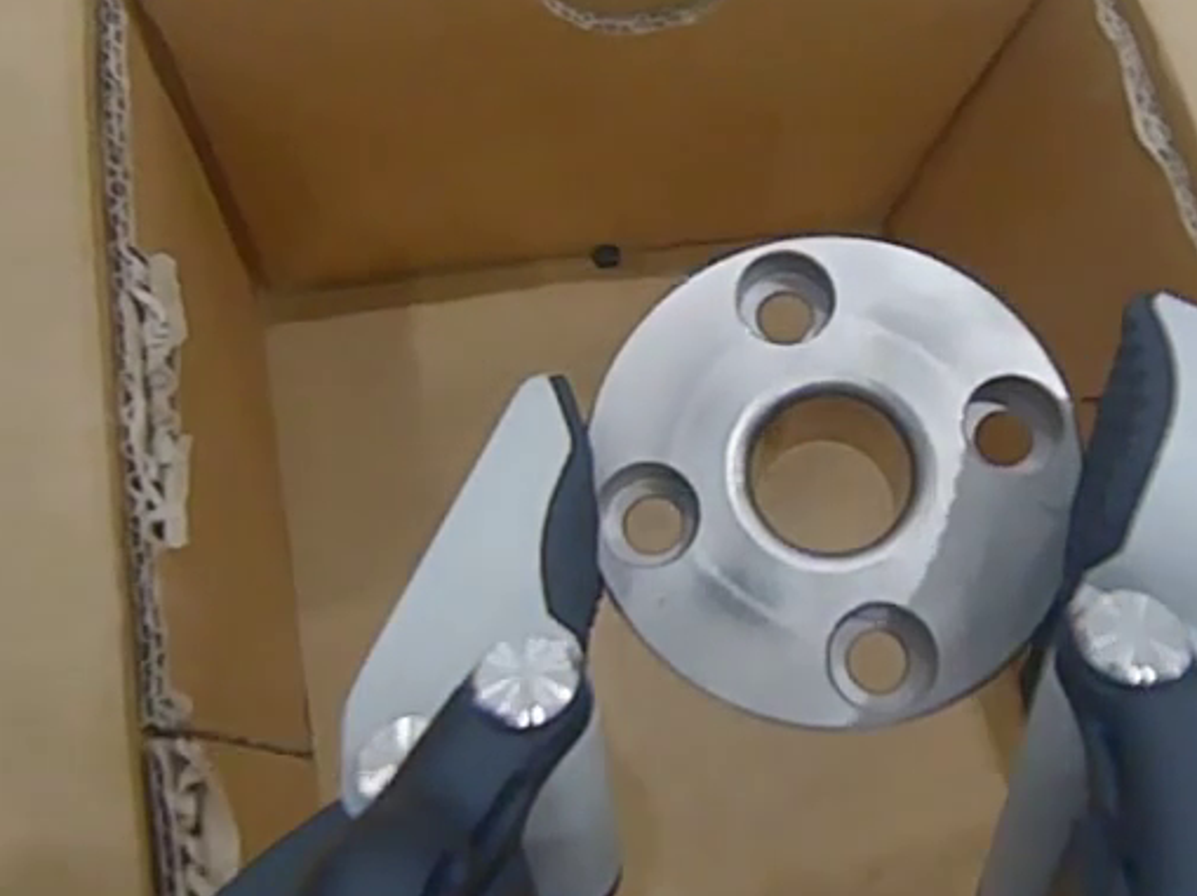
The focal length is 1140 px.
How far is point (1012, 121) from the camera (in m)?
0.327
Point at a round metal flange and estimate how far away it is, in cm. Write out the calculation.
Pixel: (908, 619)
Opposite edges: (833, 238), (833, 727)
Size in the image = 727 - 238 = 489 px
True size: about 5.3 cm
Distance = focal length * true size / size in the image = 1140 * 5.3 / 489 = 12.4 cm
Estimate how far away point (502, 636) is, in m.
0.098
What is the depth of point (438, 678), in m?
0.096
